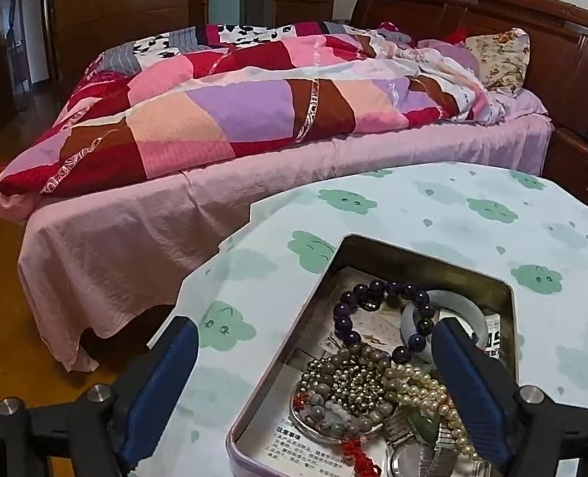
**How far does the shallow pink rectangular tin near column 253, row 439 lie from the point of view of this shot? (in inches) No need to be exact. Number only.**
7

**How far does the red knotted tassel near column 364, row 459 lie from the point of view of this shot? (in inches) No need to be exact. Number only.**
6

**How far does the steel-banded wristwatch near column 416, row 464 lie from the point of view of this shot? (in inches) No need to be exact. Number only.**
7

**How far does the point at column 462, row 148 lie from the point of view of this shot? (in inches) No need to be exact. Number only.**
39

**How far does the point at column 257, row 157 lie from the point of view of this shot? (in inches) No need to be exact. Number only.**
31

**How far does the point at column 223, row 8 lie from the point of view of this shot? (in inches) No need to be exact. Number only.**
124

**Could you estimate how far the point at column 471, row 23 is from the camera? (in inches) No need to be exact. Number only.**
59

